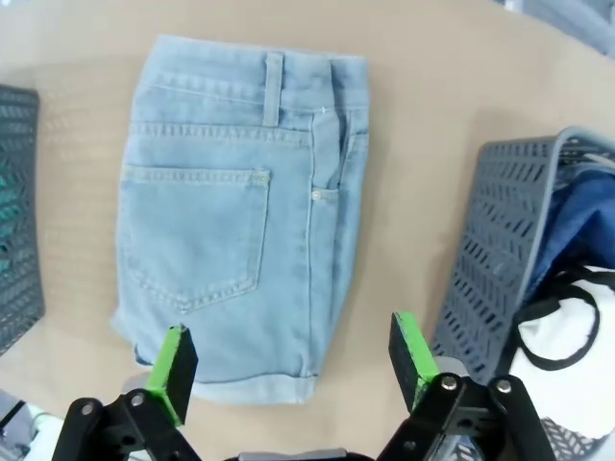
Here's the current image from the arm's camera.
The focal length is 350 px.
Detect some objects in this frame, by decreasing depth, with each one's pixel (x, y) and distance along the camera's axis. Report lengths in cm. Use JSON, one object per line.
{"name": "gray plastic basket", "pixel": [21, 298], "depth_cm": 29.6}
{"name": "folded light blue jeans", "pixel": [243, 167], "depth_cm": 27.7}
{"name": "gray plastic basket", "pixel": [514, 181], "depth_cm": 21.8}
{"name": "blue cloth", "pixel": [579, 228], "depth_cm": 18.1}

